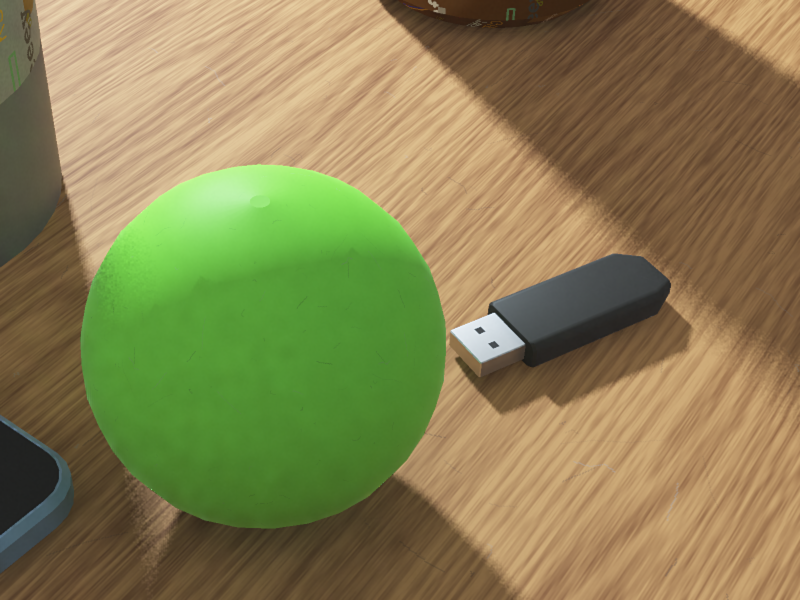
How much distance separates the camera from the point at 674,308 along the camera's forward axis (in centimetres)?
31.9

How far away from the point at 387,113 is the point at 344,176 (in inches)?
1.22

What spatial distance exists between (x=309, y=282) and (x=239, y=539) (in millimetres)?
64

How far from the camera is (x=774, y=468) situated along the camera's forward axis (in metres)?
0.283

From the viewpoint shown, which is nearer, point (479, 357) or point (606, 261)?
point (479, 357)

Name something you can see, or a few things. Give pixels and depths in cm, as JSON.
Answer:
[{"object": "plug", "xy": [562, 313], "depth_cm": 30.5}]

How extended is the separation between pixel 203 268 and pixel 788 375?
5.58 inches

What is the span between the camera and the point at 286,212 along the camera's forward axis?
0.233 metres

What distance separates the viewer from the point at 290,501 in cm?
23.6

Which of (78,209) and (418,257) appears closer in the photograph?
(418,257)

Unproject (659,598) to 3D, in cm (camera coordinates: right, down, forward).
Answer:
(4.8, 5.5, 25.7)

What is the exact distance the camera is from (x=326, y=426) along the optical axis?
0.228m

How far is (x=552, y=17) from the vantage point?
16.19 inches

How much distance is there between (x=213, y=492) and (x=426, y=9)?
0.212m

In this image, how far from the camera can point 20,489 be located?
0.857 ft

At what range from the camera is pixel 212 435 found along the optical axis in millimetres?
227

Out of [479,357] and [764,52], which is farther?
[764,52]

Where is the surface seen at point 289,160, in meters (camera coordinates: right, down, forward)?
(-0.028, -0.036, 0.357)
